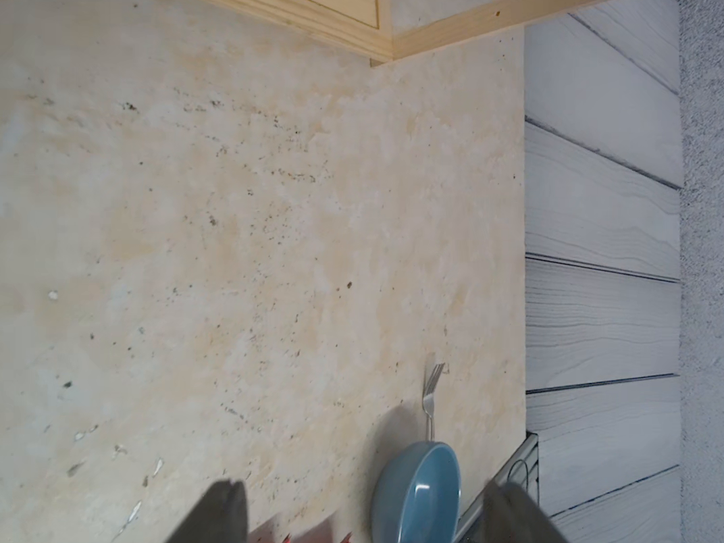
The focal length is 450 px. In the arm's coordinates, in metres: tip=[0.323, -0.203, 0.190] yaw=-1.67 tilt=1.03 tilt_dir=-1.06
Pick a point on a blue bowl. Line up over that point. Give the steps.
Blue bowl: pixel (419, 515)
Going straight down, the gripper lands at: (32, 372)
Gap right in the picture ≈ 0.312 m
Gap up in the picture ≈ -0.181 m
Picture right, in the arm's axes = (cos(yaw), sin(yaw)) = (cos(-1.67), sin(-1.67)) = (-0.099, -0.995)
Picture up, in the arm's axes = (-sin(yaw), cos(yaw)) = (0.995, -0.099)
Move = gap right × picture right + gap up × picture up = 0.312 × (-0.099, -0.995) + (-0.181) × (0.995, -0.099) = (-0.211, -0.293) m
New position = tip + move = (0.323, -0.203) + (-0.211, -0.293) = (0.112, -0.496) m
Distance to move = √((-0.211)² + (-0.293)²) = 0.361 m
Lined up already (within 0.02 m)? 0.361 ≥ 0.02, so no
